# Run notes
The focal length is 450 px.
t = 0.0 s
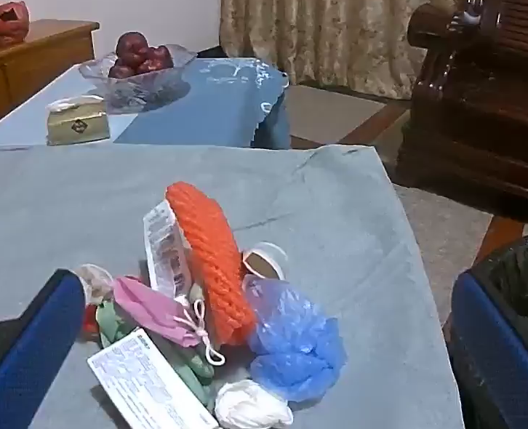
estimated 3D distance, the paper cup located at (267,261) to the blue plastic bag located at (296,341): 7.7 centimetres
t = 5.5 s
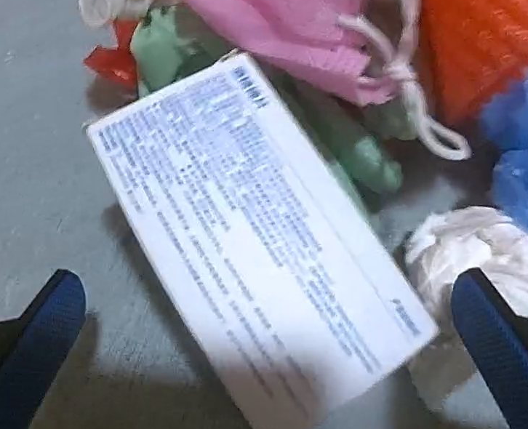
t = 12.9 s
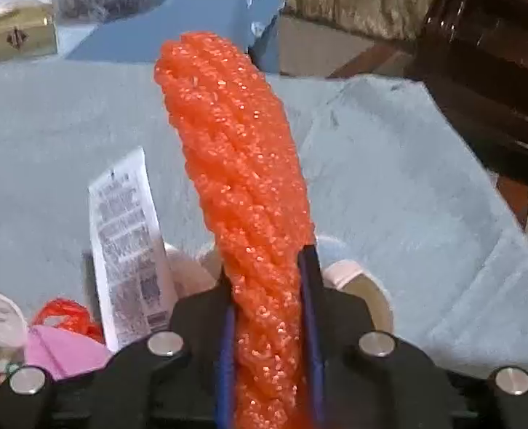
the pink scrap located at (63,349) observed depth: 16.0 centimetres
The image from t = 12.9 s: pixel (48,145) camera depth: 37.6 centimetres
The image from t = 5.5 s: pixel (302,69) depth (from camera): 12.8 centimetres
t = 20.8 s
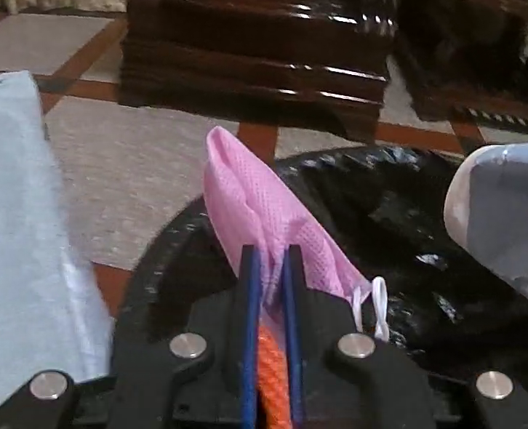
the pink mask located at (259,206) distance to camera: 12.8 centimetres
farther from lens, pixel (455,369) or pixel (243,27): pixel (243,27)
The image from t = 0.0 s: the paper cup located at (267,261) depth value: 38.9 centimetres
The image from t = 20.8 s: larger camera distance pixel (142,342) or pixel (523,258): pixel (142,342)
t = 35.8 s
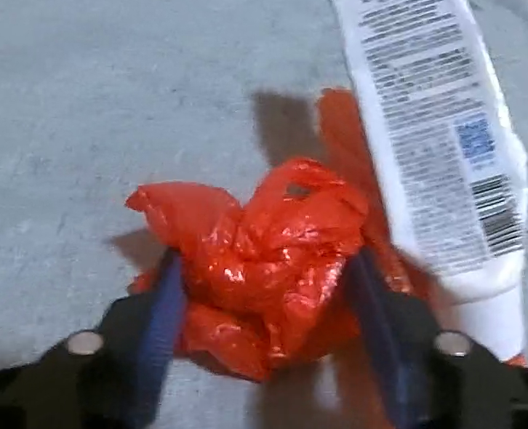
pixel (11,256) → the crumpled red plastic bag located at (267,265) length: 8.7 centimetres
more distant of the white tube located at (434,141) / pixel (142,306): the white tube located at (434,141)
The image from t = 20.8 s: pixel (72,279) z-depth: 25.6 centimetres
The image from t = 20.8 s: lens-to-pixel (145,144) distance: 119.6 centimetres
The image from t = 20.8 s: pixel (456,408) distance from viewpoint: 7.0 centimetres
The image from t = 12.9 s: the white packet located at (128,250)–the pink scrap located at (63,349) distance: 6.6 centimetres
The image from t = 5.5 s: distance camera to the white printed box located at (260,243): 11.4 centimetres
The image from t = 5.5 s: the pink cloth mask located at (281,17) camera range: 12.5 centimetres
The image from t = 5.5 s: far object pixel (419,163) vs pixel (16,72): pixel (16,72)
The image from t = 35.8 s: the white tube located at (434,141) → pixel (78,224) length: 12.0 centimetres
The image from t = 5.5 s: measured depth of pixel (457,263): 12.0 centimetres
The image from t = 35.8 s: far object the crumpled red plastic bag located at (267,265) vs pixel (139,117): pixel (139,117)
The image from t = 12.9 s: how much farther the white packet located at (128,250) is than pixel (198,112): 10.4 centimetres
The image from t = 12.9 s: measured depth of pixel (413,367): 7.4 centimetres
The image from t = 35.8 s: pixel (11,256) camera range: 13.3 centimetres
